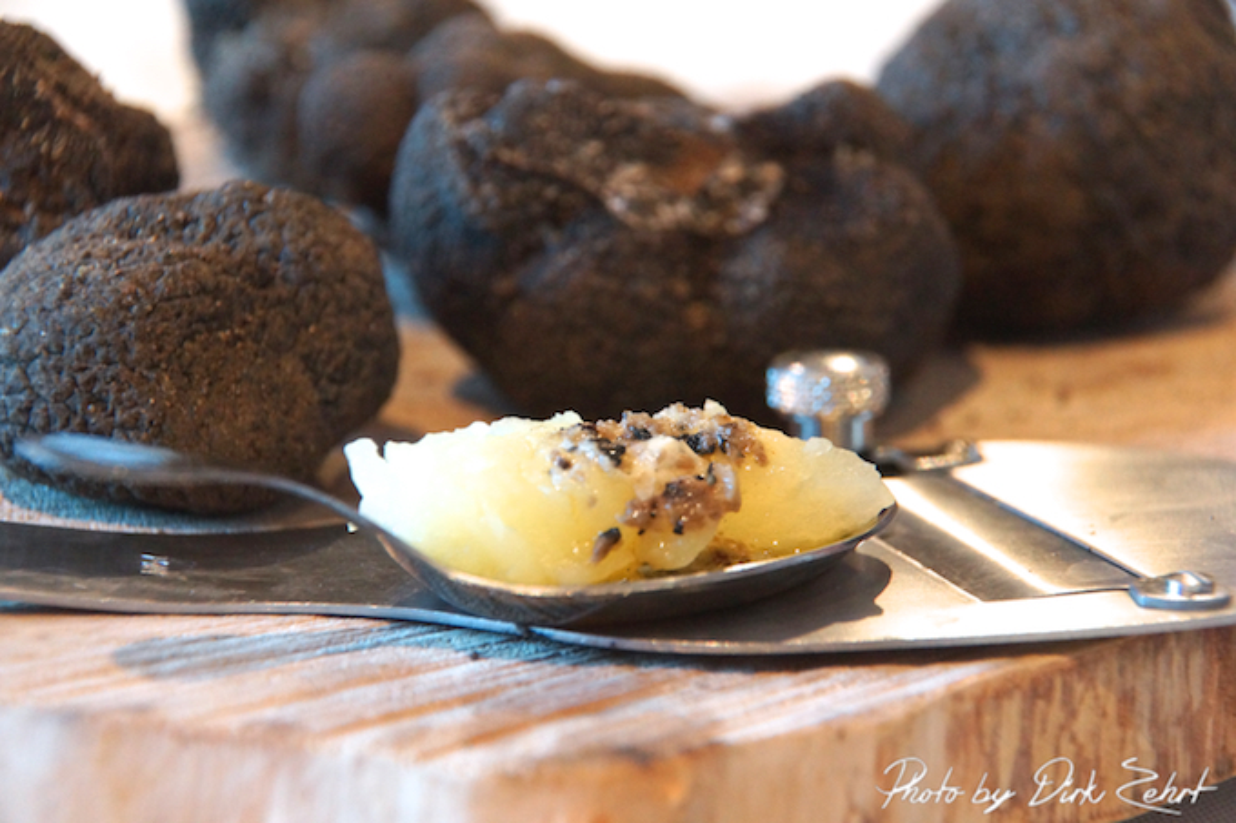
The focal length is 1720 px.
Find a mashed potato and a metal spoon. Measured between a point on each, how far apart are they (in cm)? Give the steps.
Mashed potato: pixel (613, 495), depth ≈ 16.6 cm
Metal spoon: pixel (446, 578), depth ≈ 16.6 cm
Offset in the image plane ≈ 1.8 cm
Depth offset = 16.6 - 16.6 = 0.0 cm
Straight-line distance = √(offset in the image plane² + depth offset²) = √(1.8² + 0.0²) = 1.8 cm
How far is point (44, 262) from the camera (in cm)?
20.5
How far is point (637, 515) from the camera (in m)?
0.164
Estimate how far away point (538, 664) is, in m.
0.166
